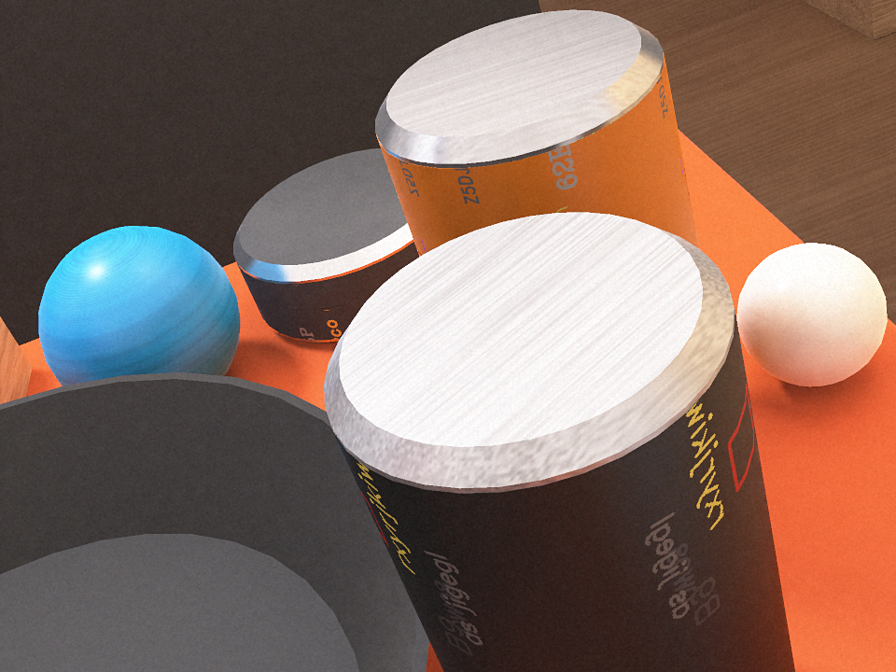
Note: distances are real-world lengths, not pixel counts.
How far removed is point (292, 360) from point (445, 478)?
25.5cm

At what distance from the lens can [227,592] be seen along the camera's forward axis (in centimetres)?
31.7

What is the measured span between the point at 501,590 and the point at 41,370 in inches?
13.01

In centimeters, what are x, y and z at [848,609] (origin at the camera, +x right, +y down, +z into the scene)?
(9.3, 6.3, 26.2)

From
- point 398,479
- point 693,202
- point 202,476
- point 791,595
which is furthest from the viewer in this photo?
point 693,202

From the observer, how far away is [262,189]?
675mm

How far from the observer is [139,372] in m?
0.361

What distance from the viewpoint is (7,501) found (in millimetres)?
350

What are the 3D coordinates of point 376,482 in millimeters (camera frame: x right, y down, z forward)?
(-11, 22, 167)

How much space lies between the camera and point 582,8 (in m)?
2.813

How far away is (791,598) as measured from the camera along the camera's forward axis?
26.8 centimetres

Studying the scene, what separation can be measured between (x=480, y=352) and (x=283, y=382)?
0.234 metres

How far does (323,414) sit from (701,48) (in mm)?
2324

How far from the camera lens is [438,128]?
238 millimetres

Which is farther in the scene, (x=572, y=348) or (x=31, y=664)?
(x=31, y=664)

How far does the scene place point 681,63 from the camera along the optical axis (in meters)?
2.423

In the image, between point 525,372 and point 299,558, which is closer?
point 525,372
